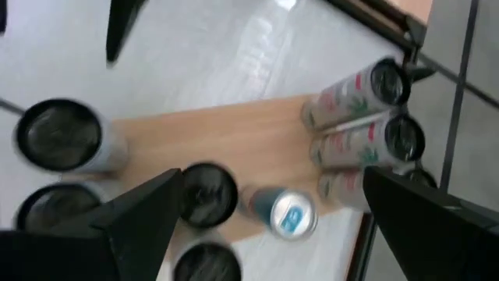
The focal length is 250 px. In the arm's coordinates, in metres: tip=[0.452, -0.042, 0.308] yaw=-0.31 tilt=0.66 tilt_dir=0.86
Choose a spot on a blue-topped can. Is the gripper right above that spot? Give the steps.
Blue-topped can: at (290, 212)
Spot straight below the gripper: (223, 193)
Gap right in the picture ≈ 0.070 m
Gap up in the picture ≈ -0.016 m
Picture right, in the arm's axes = (cos(yaw), sin(yaw)) = (cos(-0.31), sin(-0.31)) = (0.952, -0.305)
Picture up, in the arm's axes = (-sin(yaw), cos(yaw)) = (0.305, 0.952)
Move = gap right × picture right + gap up × picture up = 0.070 × (0.952, -0.305) + (-0.016) × (0.305, 0.952) = (0.062, -0.037) m
Goal = tip + move = (0.452, -0.042) + (0.062, -0.037) = (0.514, -0.079) m
Length of the move = √(0.062² + (-0.037)²) = 0.072 m
Lined up (within 0.02 m)? 0.072 ≥ 0.02, so no
